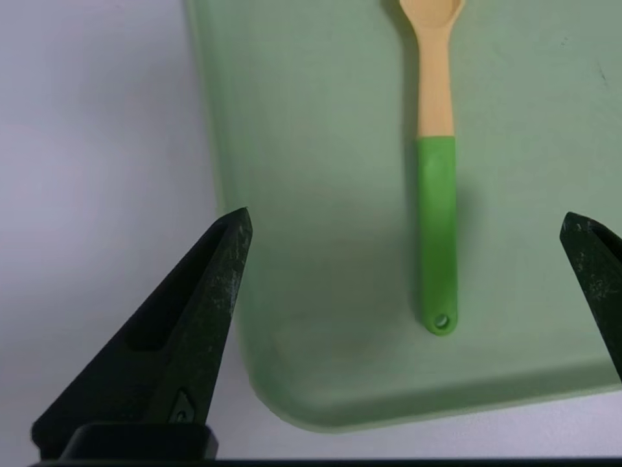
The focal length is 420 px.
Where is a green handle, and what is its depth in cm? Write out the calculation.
Pixel: (435, 146)
Edges: (436, 136), (439, 334)
Size in the image = sqrt((439 - 436)**2 + (334 - 136)**2) = 198 px
Real size ~ 7.5 cm
Distance = focal length * real size / size in the image = 420 * 7.5 / 198 = 15.9 cm
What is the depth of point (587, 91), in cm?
16.8
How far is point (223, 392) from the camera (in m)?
0.171
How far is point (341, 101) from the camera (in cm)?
16.6
